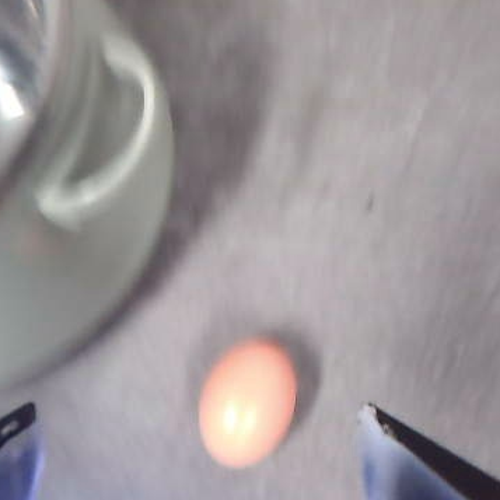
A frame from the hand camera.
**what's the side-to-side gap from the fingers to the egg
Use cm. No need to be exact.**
2 right

